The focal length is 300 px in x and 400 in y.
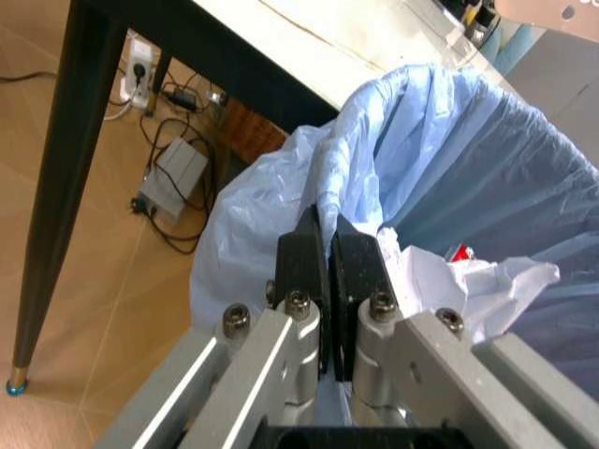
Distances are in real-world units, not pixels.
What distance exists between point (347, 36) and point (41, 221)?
1.320 feet

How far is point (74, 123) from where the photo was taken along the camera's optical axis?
311 millimetres

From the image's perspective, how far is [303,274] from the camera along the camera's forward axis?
0.301 ft

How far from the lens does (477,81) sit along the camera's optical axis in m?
0.169

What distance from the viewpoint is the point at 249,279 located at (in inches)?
5.61

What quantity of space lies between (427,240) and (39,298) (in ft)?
1.845

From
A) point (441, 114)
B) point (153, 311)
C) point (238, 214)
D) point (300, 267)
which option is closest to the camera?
point (300, 267)

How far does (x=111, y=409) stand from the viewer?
700 millimetres

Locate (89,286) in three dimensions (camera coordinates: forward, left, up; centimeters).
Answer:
(78.2, 54.2, -11.9)

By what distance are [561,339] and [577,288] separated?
26 millimetres

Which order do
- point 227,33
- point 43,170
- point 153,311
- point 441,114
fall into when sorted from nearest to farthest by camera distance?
1. point 441,114
2. point 227,33
3. point 43,170
4. point 153,311

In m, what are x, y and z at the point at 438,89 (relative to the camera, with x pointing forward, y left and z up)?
(0.165, -0.077, 0.056)

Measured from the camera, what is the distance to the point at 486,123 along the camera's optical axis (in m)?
0.180

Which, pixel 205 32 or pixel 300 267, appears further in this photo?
pixel 205 32

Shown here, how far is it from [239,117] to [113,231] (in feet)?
1.504

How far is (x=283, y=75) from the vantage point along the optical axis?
21.4 cm

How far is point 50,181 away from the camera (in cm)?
34.5

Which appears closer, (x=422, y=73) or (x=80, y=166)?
(x=422, y=73)

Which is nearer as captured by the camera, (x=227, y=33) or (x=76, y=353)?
(x=227, y=33)

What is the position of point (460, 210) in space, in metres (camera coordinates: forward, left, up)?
(0.212, -0.114, 0.008)

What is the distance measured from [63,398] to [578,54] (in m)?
2.276

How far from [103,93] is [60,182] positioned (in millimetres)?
109

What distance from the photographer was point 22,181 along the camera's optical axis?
80.2 centimetres
